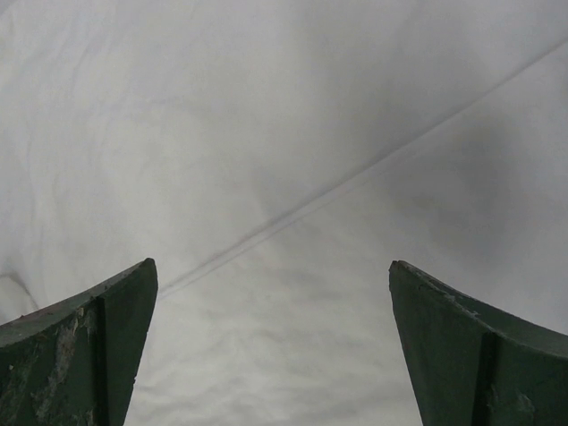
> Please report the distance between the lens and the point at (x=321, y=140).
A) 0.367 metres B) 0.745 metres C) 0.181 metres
C
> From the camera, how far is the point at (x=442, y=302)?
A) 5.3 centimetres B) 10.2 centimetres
B
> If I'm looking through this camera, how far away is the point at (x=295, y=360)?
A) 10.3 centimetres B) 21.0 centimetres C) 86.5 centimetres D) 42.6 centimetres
B
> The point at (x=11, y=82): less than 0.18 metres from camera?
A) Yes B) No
B
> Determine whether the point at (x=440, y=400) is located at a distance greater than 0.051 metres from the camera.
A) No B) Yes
B
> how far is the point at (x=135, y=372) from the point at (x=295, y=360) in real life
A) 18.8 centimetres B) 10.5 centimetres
B
